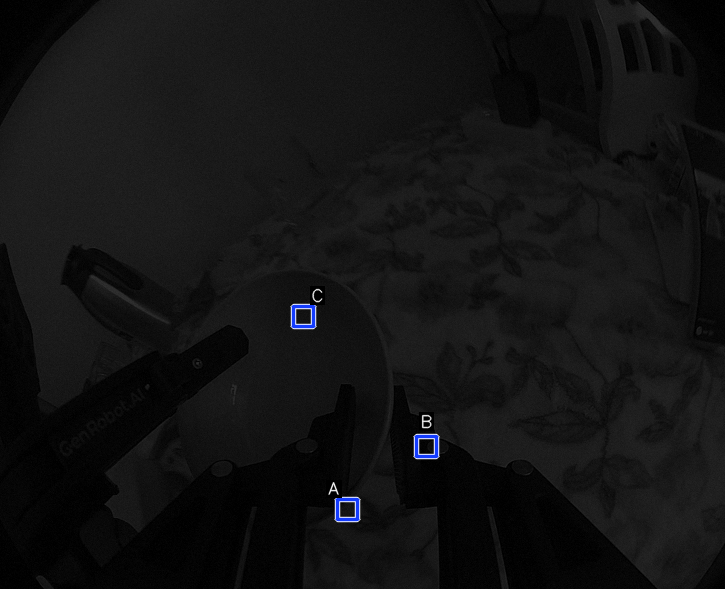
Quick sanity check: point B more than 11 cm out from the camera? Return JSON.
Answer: {"result": false}
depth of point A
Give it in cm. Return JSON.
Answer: {"result_cm": 17.1}
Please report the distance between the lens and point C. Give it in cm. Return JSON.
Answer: {"result_cm": 14.3}
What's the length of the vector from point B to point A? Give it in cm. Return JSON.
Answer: {"result_cm": 14.1}
